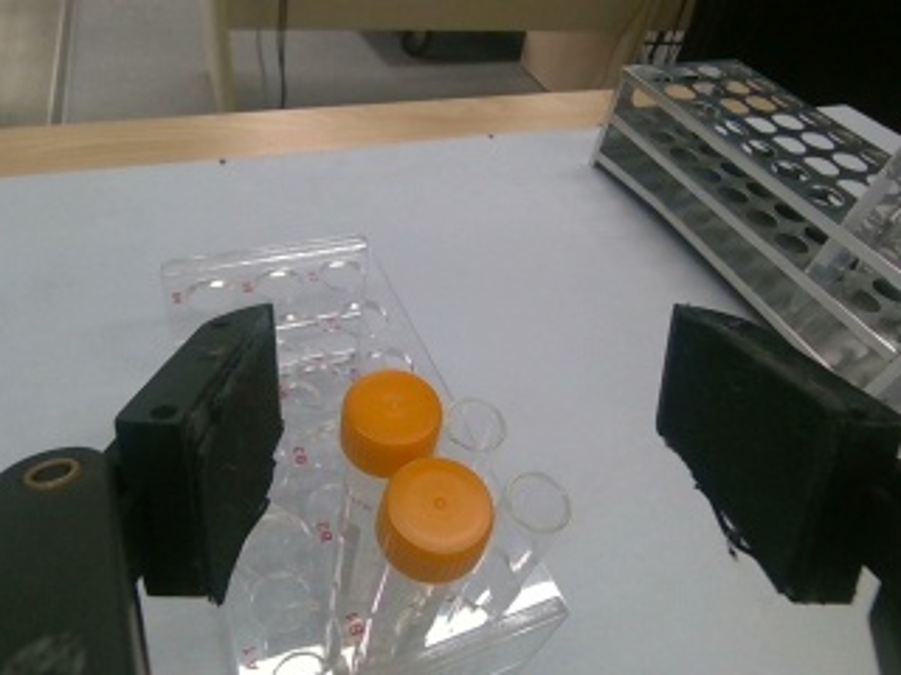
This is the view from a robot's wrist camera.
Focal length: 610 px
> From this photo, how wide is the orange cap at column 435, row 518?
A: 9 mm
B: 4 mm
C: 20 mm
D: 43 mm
C
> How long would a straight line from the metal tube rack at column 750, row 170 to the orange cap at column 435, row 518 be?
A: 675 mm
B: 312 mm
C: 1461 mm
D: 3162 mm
B
